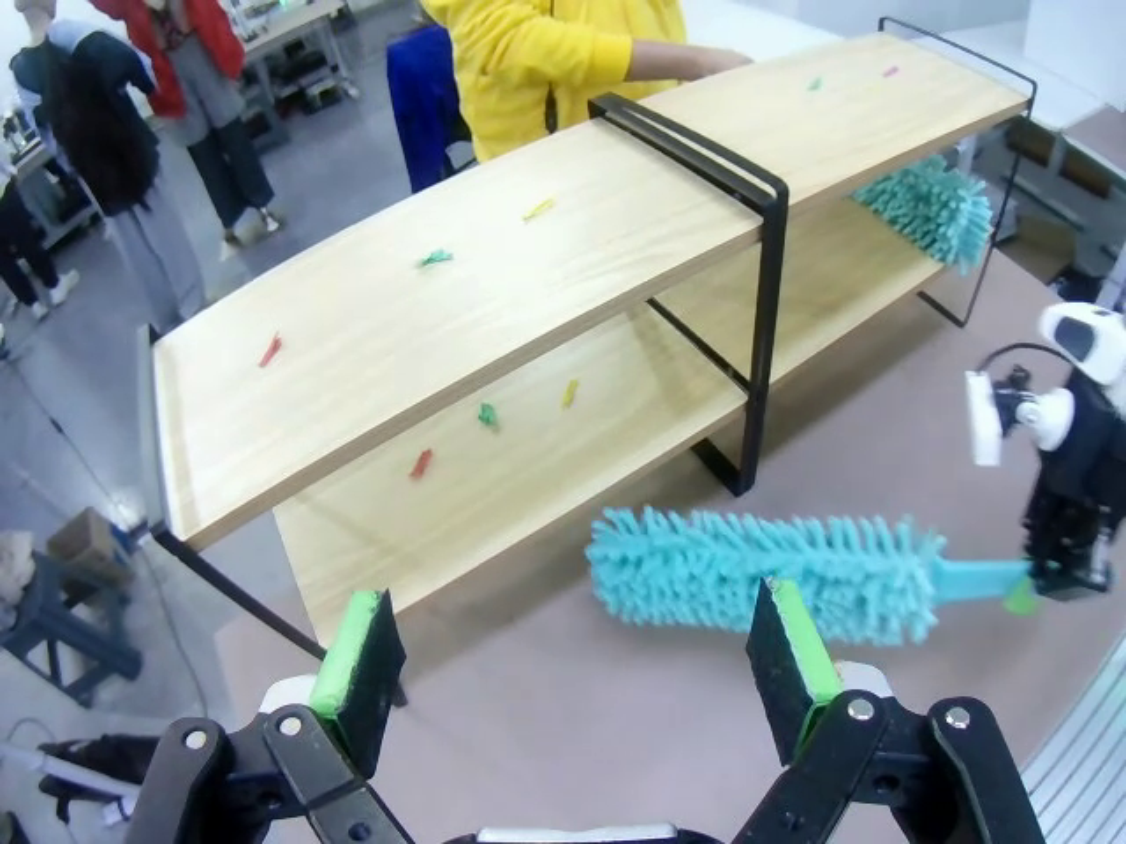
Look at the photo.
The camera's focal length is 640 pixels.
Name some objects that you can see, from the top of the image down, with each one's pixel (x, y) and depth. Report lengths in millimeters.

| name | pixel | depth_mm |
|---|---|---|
| cardboard box | [1042, 247] | 1884 |
| cardboard box | [88, 544] | 1578 |
| gray stool | [44, 614] | 1290 |

